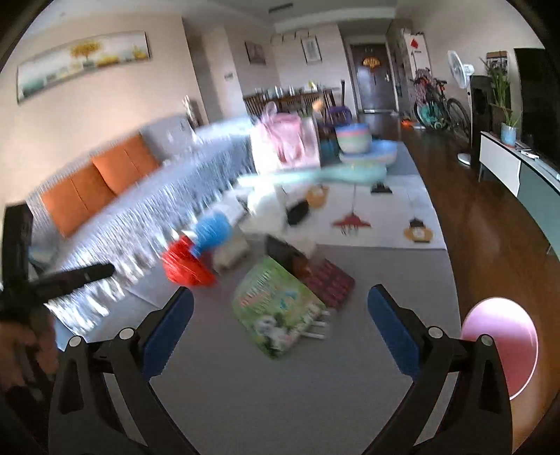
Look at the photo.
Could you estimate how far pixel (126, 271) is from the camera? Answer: 81.0 centimetres or so.
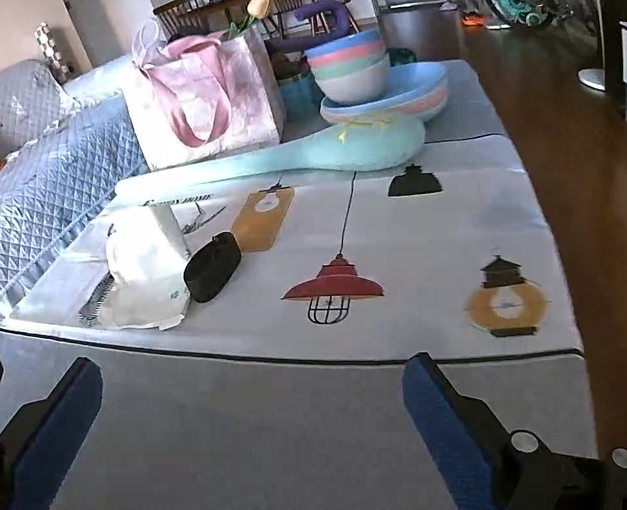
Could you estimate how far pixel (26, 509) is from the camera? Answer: 5.3 centimetres or so.
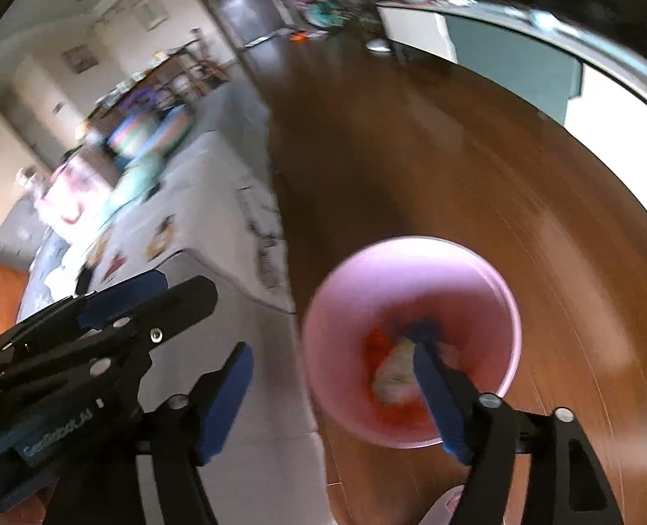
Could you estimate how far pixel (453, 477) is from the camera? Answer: 35.7 centimetres or so.
